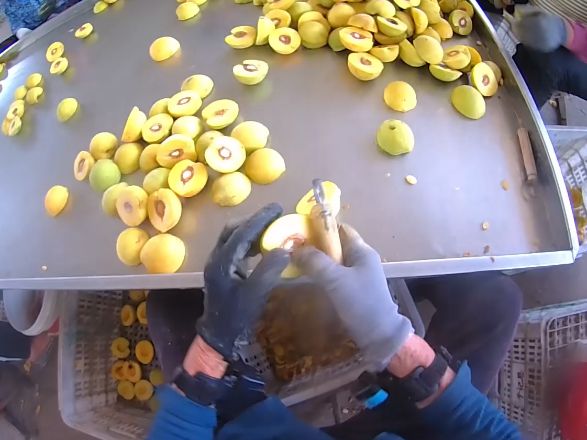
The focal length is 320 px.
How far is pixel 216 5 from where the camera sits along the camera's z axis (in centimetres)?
73.7

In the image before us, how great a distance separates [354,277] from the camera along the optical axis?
29.1cm

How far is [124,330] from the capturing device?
0.866 metres

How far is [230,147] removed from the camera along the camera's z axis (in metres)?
0.517

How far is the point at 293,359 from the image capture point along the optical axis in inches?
29.60

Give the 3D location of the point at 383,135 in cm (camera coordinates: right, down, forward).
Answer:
(14.7, -14.3, 50.7)

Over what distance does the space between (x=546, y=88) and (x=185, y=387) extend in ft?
3.109

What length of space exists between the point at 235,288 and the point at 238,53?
58.3cm

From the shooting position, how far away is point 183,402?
0.286 m

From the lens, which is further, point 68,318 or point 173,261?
point 68,318

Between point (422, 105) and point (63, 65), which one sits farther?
point (63, 65)

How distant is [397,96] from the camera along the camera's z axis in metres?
0.526

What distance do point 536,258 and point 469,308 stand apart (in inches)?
5.45

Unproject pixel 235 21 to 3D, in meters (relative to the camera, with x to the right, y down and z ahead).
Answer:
(-0.148, -0.520, 0.714)

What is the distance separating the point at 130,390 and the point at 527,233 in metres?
1.070

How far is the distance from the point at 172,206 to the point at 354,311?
33.7 centimetres

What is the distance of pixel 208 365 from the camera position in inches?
11.80

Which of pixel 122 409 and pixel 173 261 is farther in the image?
pixel 122 409

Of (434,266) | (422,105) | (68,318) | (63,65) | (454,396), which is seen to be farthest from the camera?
(63,65)

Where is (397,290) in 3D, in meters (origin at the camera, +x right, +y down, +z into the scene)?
(0.190, 0.126, 0.558)

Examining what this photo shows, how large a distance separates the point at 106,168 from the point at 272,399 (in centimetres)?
51.3

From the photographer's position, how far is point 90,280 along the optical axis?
44.0 cm

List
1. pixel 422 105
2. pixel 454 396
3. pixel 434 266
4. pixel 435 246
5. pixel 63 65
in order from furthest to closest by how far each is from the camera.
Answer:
pixel 63 65 > pixel 422 105 > pixel 435 246 > pixel 434 266 > pixel 454 396
